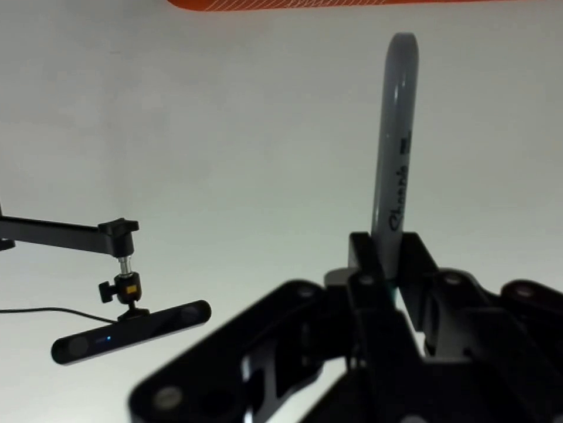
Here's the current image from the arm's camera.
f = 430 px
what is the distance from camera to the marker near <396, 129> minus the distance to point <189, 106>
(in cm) -85.5 cm
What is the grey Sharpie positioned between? The black gripper's fingers.
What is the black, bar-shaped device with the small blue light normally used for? It appears to be a camera, which is normally used for capturing images.
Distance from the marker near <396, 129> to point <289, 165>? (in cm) 89.4 cm
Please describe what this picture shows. The picture shows a black gripper holding a grey Sharpie marker above a pale surface, with a black bar-shaped device on a mounting arm at the left and an orange-edged object at the top.
